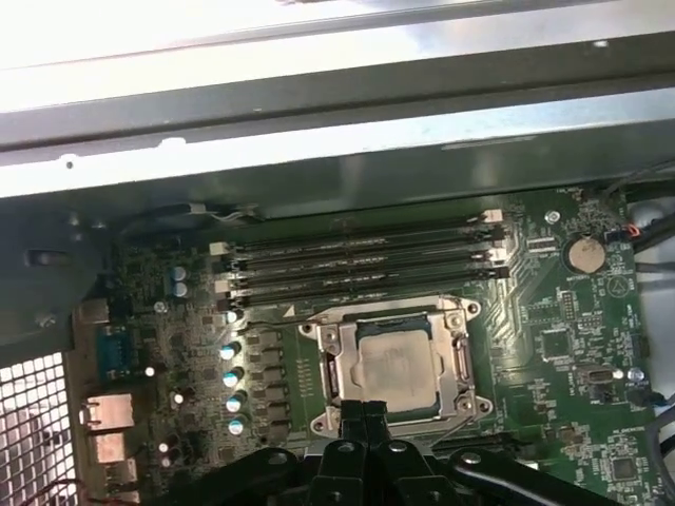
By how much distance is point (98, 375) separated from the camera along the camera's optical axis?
22.4cm

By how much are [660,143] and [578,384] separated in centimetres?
13.7

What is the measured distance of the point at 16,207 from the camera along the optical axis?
0.141m

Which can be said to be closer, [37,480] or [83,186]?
[83,186]

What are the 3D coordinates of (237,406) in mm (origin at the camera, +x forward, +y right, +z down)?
(228, -53, 81)

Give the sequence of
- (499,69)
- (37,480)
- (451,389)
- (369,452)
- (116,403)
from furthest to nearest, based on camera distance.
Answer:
(451,389) → (116,403) → (37,480) → (369,452) → (499,69)

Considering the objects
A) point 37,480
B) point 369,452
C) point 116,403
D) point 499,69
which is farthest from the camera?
point 116,403

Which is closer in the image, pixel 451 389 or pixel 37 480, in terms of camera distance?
pixel 37 480

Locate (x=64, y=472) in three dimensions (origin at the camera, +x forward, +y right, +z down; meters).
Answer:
(0.193, -0.126, 0.100)

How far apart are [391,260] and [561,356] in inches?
4.36

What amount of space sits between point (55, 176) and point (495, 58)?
98 millimetres

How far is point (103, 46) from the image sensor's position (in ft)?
0.873

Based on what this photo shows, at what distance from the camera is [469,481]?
0.103 meters

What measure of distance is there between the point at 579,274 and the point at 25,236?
0.265 meters

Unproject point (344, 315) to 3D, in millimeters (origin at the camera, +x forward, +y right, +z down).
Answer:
(235, 5, 32)

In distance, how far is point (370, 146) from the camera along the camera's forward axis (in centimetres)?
9.0

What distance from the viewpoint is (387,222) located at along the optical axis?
0.777 ft

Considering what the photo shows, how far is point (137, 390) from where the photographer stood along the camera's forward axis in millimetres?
216

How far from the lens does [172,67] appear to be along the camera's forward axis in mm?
266

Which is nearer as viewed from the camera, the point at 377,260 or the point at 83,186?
the point at 83,186

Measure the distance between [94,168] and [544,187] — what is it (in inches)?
8.86

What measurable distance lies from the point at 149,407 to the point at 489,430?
0.190 m

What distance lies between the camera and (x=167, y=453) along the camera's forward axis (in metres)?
0.226
